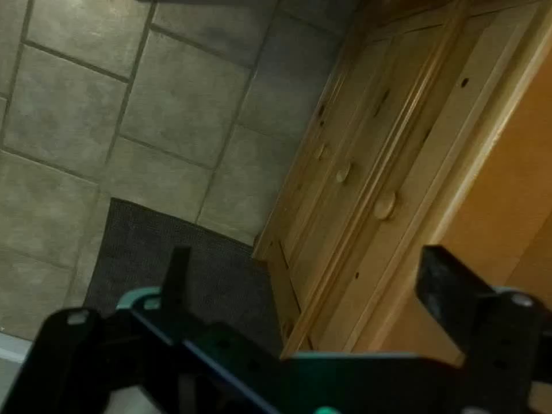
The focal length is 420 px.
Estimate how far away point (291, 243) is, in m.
0.98
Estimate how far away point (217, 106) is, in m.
1.18
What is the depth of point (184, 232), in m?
1.25
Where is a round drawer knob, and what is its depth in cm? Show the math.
Location: (384, 204)
Edge pixels: (379, 219), (390, 192)
Size in pixels = √((390 − 379)² + (219 − 192)²) = 29 px
True size ≈ 4.0 cm
Depth = focal length × true size ÷ size in pixels = 420 × 4.0 ÷ 29 = 57.9 cm
